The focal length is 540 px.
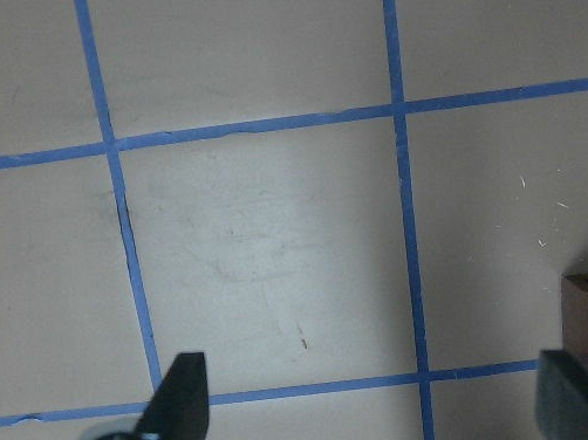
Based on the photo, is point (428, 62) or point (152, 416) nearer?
point (152, 416)

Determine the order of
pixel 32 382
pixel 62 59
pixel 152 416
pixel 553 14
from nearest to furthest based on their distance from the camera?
pixel 152 416 < pixel 553 14 < pixel 62 59 < pixel 32 382

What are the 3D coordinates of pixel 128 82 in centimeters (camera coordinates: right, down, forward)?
(-13.6, -11.3, 45.5)

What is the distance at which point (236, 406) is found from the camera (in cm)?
48.0

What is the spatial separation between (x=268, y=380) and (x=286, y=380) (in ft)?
0.050

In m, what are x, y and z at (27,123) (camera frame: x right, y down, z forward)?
(-0.222, -0.081, 0.468)

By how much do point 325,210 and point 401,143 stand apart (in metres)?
0.083

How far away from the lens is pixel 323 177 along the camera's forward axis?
44.9 cm

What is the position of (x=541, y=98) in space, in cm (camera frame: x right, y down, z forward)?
(20.0, -9.8, 42.8)

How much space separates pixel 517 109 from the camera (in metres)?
0.430

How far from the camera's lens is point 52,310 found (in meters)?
0.482

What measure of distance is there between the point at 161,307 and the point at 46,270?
10.3cm

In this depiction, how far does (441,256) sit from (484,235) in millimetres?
40

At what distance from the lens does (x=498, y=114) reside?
1.417 ft

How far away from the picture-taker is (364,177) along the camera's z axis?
0.446m

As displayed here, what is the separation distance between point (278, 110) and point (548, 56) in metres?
0.222

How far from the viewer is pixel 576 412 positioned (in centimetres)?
11.2

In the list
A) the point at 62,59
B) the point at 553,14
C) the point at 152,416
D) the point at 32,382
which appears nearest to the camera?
the point at 152,416

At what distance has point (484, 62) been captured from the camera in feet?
1.405

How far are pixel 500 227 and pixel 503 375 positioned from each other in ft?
0.425

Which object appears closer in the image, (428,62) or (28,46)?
(428,62)

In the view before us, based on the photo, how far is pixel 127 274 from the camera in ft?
1.549

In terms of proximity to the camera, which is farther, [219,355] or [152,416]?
[219,355]
